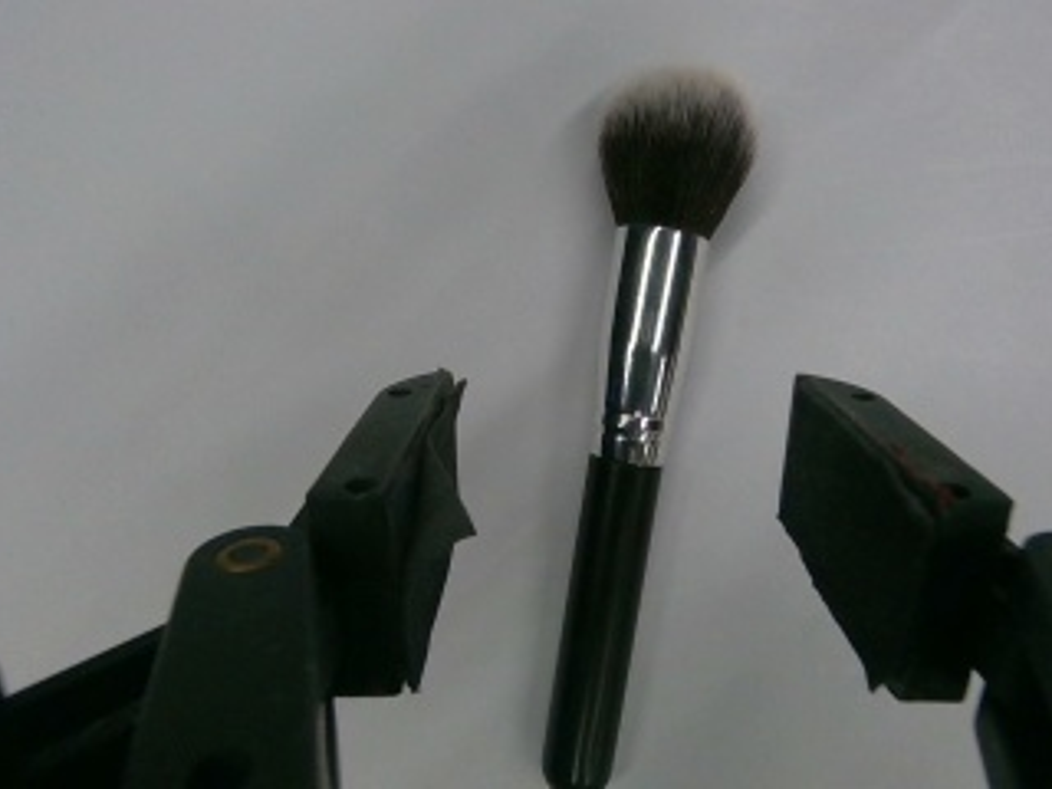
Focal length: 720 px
Question: how long the shiny silver ferrule in real life
(in cm) No need to be exact. Digits only.
Answer: 5

Question: Planning a pinch grasp on the shiny silver ferrule: how wide is it (cm)? No need to be exact. Digits only.
Answer: 2

Question: How far does the makeup brush lie from the point of view of this shot (cm)? No need to be exact. Digits only.
Answer: 14

